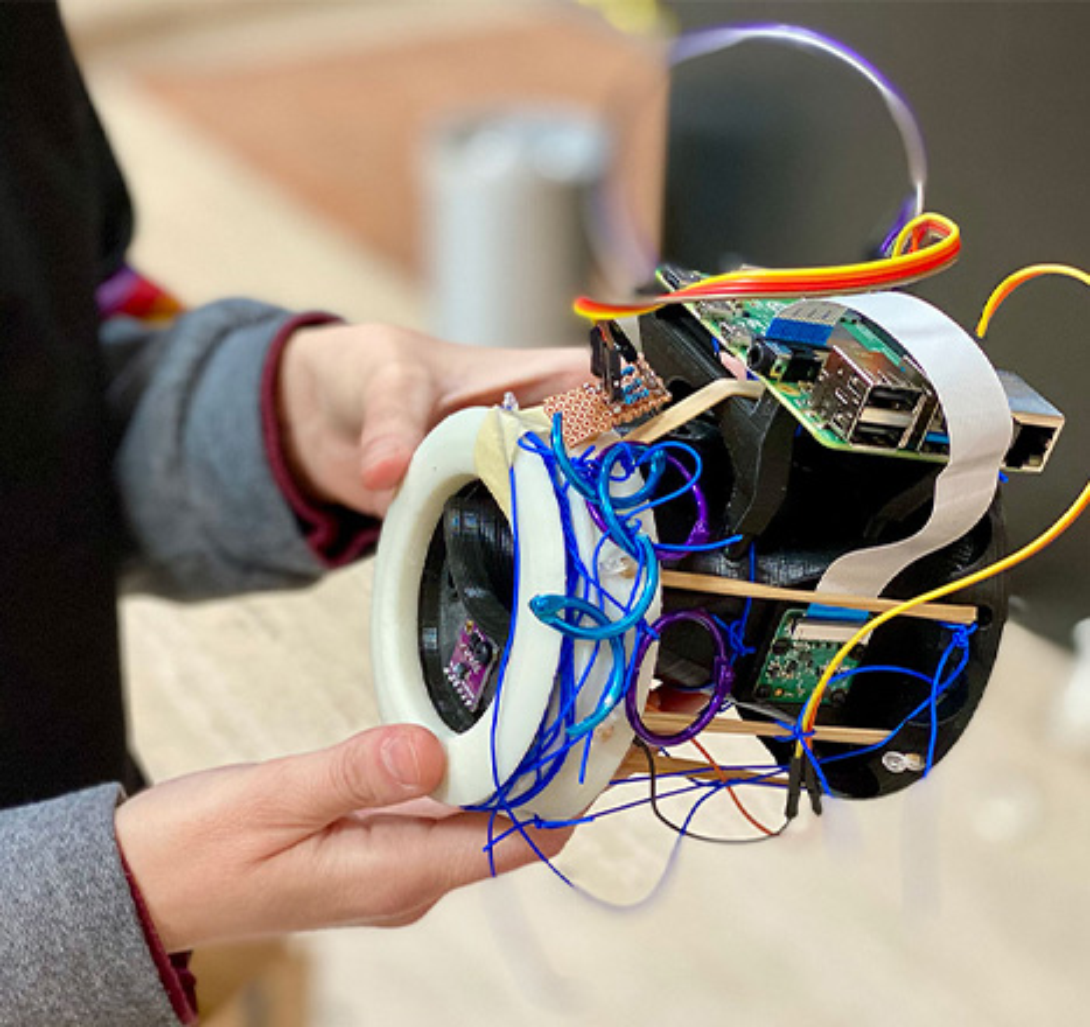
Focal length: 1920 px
Between the wooden stick at 811,596 and the orange wire at 808,276, what's the distance?
Answer:
6.9 centimetres
Please tell me whether the black wire at 685,829 or the orange wire at 808,276 is farther from the camera.
Answer:
the black wire
How far into the scene is the electronic device, counting from the camera?
Answer:
42.4 centimetres
How far does point 486,825 lie from the point of view of this shot?
Answer:
46.2 centimetres
Which of these two is further from the camera: point 386,587, the wooden stick at 811,596?
Answer:
point 386,587
Could you estimate how far point 867,502 is from the camera?
Answer:
42.7 centimetres
